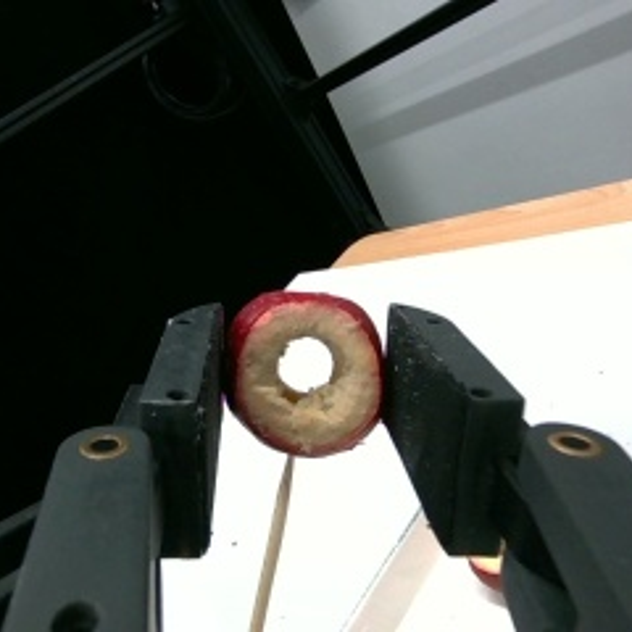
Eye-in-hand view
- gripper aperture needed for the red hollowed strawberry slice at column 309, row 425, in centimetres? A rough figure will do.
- Best guess: 2 centimetres.
